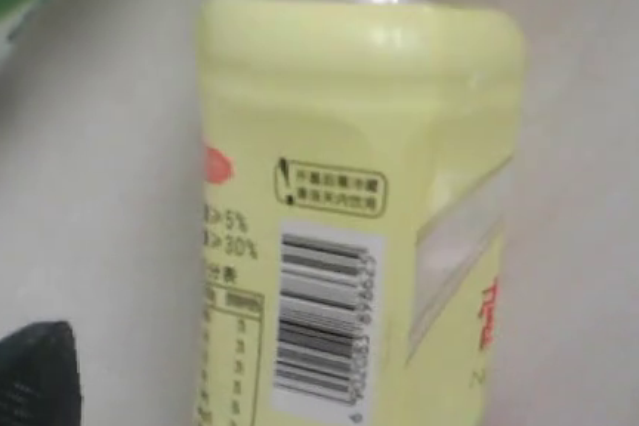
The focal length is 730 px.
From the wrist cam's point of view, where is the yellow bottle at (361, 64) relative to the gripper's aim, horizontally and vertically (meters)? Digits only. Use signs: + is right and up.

(-0.002, 0.050)

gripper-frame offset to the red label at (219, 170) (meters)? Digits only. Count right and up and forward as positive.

(-0.027, 0.030, 0.019)

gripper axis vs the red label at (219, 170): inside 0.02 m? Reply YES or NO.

NO.

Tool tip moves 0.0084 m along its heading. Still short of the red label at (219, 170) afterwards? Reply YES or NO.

YES.

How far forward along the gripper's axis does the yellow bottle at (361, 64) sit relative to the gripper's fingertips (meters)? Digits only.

0.012

